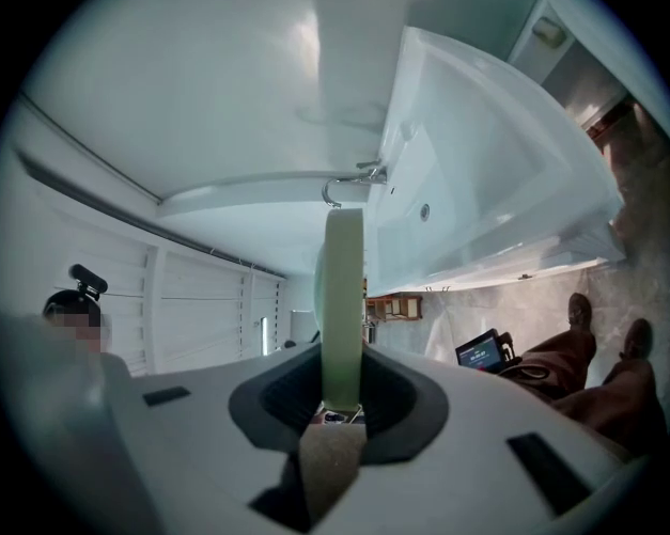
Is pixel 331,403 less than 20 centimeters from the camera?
yes
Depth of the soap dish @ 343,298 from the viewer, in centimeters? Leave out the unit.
9.5
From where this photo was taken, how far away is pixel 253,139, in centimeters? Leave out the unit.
58.0
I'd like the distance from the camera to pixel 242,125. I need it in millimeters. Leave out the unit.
495
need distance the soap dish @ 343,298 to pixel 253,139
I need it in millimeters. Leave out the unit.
872
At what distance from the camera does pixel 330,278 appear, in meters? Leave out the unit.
0.096
